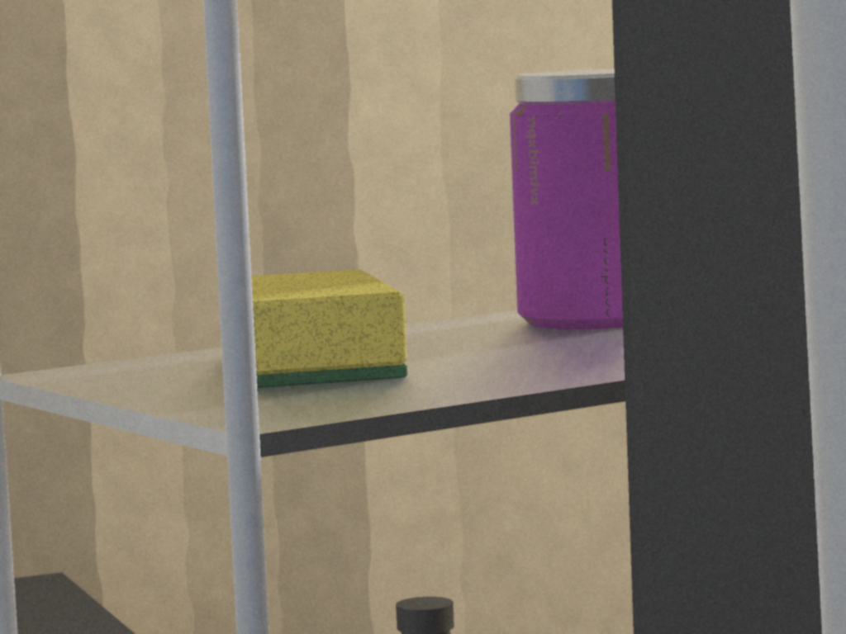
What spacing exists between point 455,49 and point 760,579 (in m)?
3.118

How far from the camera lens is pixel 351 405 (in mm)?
1169

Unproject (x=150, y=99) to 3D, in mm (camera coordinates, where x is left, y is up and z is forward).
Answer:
(414, 331, 4088)

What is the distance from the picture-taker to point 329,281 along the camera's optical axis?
4.249 ft

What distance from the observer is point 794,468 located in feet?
3.134

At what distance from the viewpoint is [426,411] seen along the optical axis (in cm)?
115.0

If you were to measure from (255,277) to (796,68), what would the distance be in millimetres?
605

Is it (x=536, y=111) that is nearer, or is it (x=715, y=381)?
(x=715, y=381)

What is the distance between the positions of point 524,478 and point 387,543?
0.771 feet

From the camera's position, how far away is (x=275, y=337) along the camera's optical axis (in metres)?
1.230

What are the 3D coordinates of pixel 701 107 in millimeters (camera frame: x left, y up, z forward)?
(-100, 75, 967)

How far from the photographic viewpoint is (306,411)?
1.158m

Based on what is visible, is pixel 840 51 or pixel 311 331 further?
pixel 311 331

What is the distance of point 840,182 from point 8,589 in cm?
68.4

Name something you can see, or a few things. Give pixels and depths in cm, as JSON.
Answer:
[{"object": "jar", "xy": [566, 200], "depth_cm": 137.4}]

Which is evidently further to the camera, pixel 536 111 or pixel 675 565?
pixel 536 111

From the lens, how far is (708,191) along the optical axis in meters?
0.970

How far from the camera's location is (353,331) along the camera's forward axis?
123.7 cm
